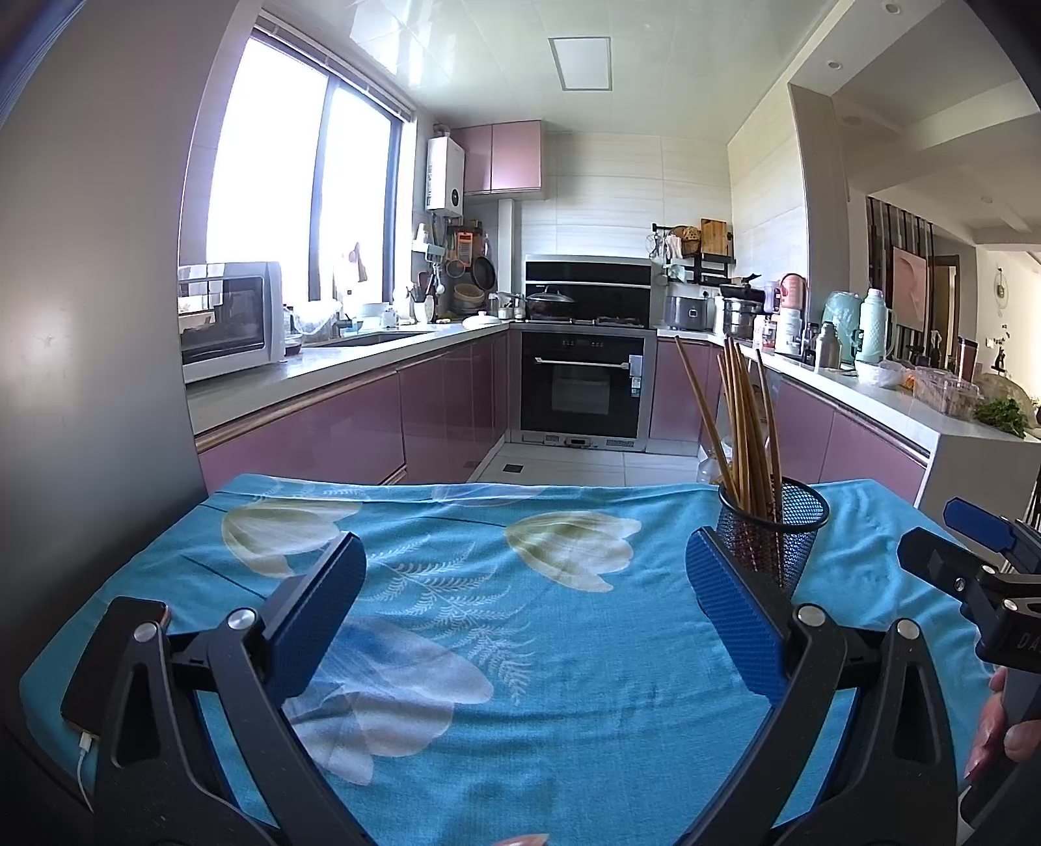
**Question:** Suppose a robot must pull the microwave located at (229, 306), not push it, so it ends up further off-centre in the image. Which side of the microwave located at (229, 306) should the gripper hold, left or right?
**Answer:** Left

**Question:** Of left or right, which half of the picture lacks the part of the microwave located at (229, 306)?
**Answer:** Right

